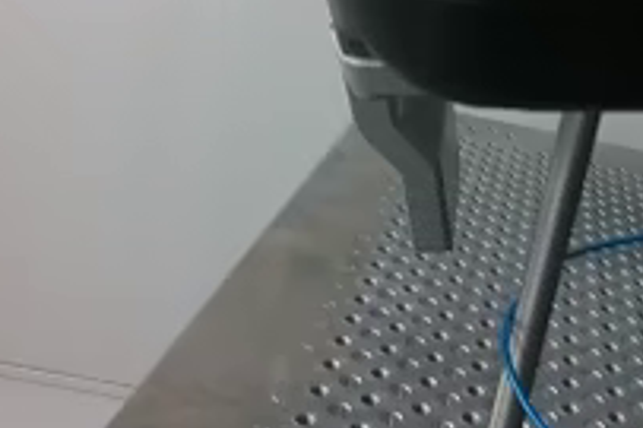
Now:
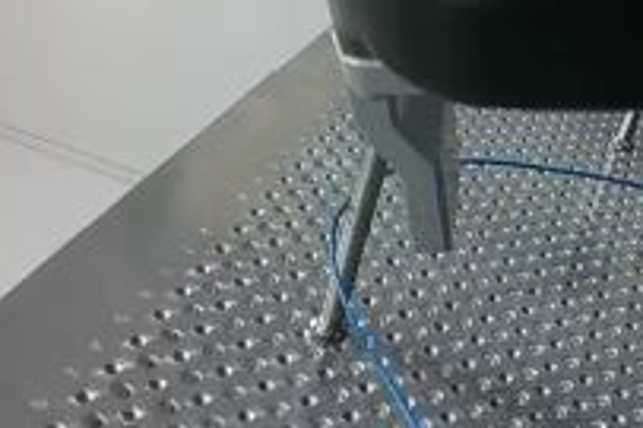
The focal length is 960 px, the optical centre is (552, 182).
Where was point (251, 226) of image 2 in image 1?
[335, 380]
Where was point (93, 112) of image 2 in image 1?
[19, 304]
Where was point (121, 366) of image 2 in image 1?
out of view
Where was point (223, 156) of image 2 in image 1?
[269, 297]
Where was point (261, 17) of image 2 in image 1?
[209, 169]
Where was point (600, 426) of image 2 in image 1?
out of view
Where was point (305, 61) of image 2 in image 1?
[328, 178]
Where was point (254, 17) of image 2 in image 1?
[202, 170]
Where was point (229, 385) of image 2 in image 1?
out of view
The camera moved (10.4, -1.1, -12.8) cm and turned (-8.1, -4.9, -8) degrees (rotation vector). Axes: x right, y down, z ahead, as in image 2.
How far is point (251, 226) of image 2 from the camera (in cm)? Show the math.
Match in image 1: (335, 380)
Lens distortion: small
With the camera's turn undone = (335, 380) rotated by (8.1, 4.9, 8) degrees = (407, 215)
Shift in x = 407 - 251 = 156 px
Pixels from centre = 407 - 552 = -145 px
Depth = (focal length * move right - pixels from centre * move ahead) / shift = (960 * 10.4 - (-145) * (-12.8)) / 156 = (9984 - 1856) / 156 = 8128 / 156 = 52.1 cm
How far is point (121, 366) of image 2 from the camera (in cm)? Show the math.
Match in image 1: out of view, so can't triangulate
Depth ~ 41.4 cm
